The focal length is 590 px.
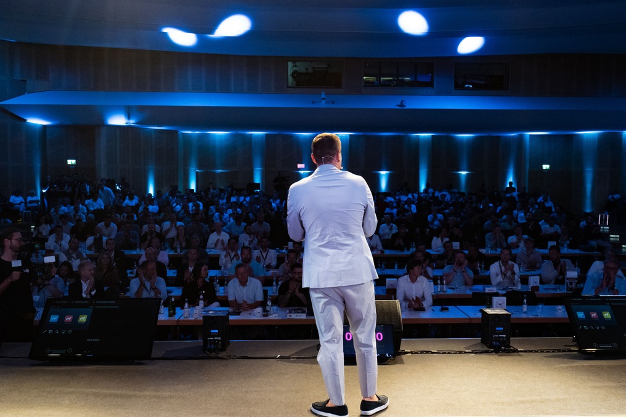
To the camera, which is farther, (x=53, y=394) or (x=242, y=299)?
(x=242, y=299)

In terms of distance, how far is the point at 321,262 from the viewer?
2866 mm

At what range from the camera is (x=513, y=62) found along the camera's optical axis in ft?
52.4

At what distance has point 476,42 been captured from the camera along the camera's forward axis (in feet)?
39.7

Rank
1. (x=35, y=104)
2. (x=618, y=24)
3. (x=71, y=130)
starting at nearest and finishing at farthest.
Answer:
1. (x=618, y=24)
2. (x=35, y=104)
3. (x=71, y=130)

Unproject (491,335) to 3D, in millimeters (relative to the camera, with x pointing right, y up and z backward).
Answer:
(1259, -896, -4101)

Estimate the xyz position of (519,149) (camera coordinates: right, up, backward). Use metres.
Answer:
(7.33, 2.07, -20.72)

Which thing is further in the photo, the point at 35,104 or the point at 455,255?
the point at 35,104

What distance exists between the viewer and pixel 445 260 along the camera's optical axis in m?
8.21

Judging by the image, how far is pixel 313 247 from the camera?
291 cm

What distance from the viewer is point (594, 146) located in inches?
753

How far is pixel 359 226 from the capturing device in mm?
2928

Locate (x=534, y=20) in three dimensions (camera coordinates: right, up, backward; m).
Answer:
(3.61, 3.07, -9.55)

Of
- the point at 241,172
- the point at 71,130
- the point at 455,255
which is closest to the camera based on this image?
the point at 455,255

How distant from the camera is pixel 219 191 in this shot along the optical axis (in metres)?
19.5

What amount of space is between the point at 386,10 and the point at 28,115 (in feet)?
37.1

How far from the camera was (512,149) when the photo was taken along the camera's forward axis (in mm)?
21006

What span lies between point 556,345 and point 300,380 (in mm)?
1956

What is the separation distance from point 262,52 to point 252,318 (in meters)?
9.48

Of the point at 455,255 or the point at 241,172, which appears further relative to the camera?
the point at 241,172

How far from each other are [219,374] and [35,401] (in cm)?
101

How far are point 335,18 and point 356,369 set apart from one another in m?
7.27

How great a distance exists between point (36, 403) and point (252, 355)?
1383 millimetres
